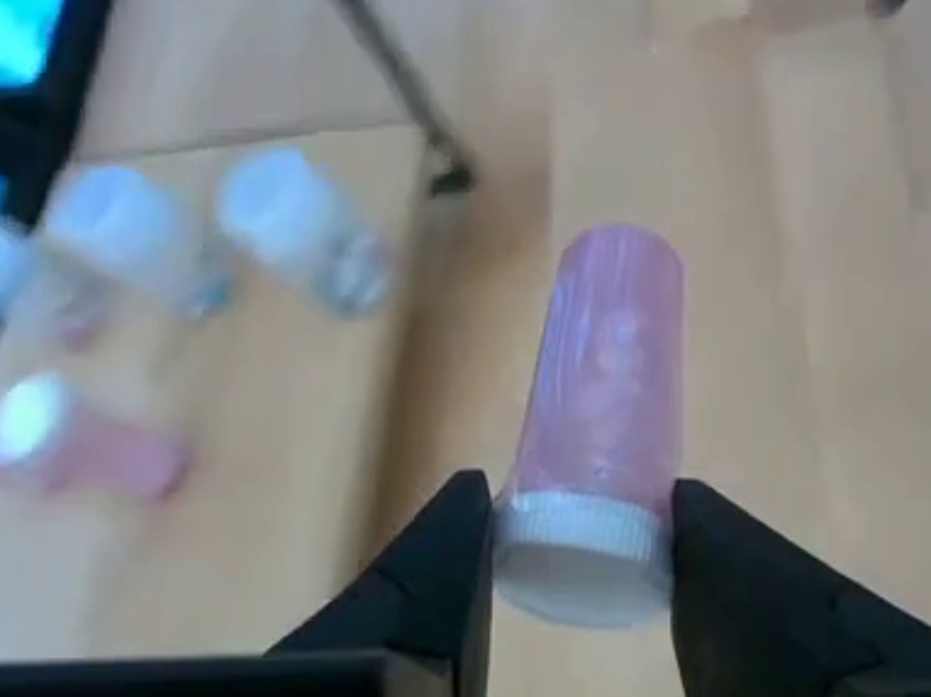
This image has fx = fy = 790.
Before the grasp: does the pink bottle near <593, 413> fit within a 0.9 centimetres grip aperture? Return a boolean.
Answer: False
